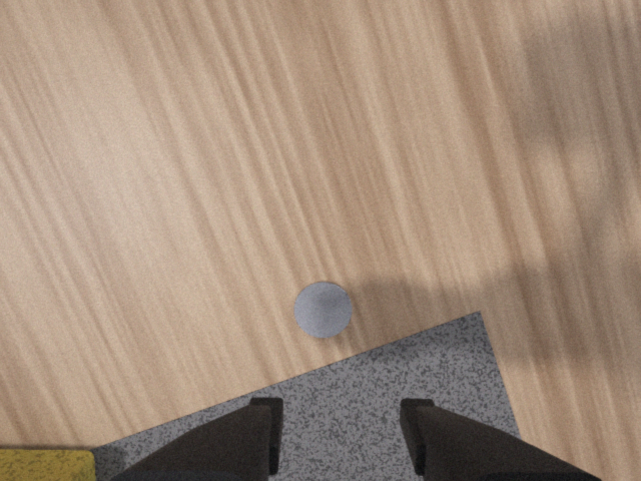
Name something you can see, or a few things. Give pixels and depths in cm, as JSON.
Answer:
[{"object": "coin", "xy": [323, 310], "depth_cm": 20.4}]

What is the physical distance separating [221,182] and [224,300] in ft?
0.164

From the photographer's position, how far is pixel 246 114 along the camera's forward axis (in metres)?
0.190

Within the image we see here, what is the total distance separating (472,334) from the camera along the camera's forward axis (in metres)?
0.209

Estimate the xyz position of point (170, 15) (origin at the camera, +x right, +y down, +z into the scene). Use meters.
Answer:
(-0.058, -0.086, 0.183)

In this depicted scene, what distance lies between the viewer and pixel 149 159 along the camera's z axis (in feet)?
0.633

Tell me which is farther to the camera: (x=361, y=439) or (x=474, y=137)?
(x=361, y=439)

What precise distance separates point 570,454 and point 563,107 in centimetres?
15.7

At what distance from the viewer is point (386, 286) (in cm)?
20.5

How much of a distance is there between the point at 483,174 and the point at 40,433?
22.5 centimetres

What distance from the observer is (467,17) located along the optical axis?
18.5 cm

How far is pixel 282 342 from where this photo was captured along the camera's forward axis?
0.209 m

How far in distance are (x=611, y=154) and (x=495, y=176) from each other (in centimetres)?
4.8

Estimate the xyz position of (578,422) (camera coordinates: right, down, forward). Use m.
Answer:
(0.119, 0.084, 0.219)

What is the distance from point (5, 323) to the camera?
0.205 metres

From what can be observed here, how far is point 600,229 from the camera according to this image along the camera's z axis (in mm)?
202

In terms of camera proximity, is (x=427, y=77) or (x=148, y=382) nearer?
(x=427, y=77)
